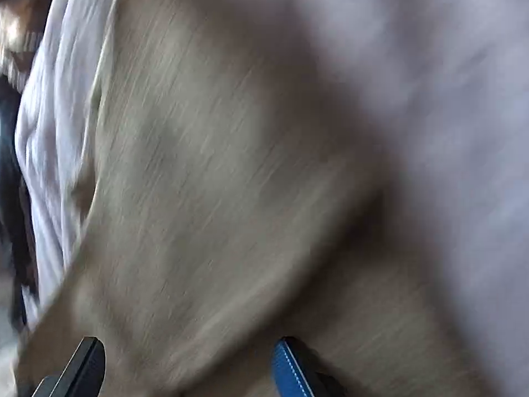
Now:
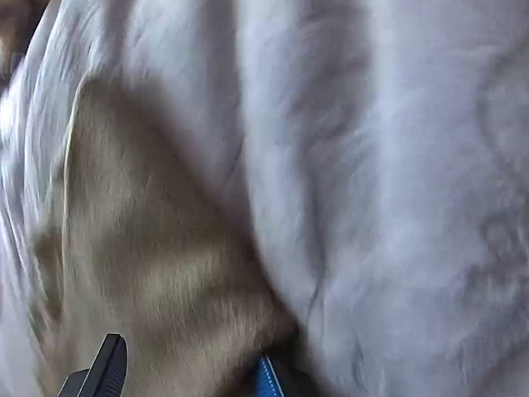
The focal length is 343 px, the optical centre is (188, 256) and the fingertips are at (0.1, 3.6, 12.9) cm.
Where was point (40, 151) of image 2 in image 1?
[71, 97]
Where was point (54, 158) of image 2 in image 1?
[88, 95]
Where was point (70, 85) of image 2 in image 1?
[101, 9]
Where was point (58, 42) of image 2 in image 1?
out of view
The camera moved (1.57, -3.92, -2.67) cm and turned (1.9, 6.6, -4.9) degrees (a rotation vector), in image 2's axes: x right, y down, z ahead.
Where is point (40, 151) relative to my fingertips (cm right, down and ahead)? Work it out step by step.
Match in image 1: (71, 97)
Lens distortion: too large to triangulate
Depth ≈ 25.5 cm
Right of the camera ≈ -12.2 cm
Down from the camera ≈ -8.6 cm
From the fingertips = (right, down, depth) − fingertips = (-12.2, -8.6, 25.5) − (0.1, 3.6, 12.9) = (-12.3, -12.2, 12.6) cm
Between the fingers? no
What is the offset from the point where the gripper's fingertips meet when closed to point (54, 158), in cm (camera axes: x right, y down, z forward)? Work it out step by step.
Match in image 1: (88, 95)
Lens distortion: too large to triangulate
Depth ≈ 23.2 cm
Right of the camera ≈ -9.9 cm
Down from the camera ≈ -7.2 cm
From the fingertips = (right, down, depth) − fingertips = (-9.9, -7.2, 23.2) − (0.1, 3.6, 12.9) = (-10.0, -10.8, 10.3) cm
Between the fingers? no
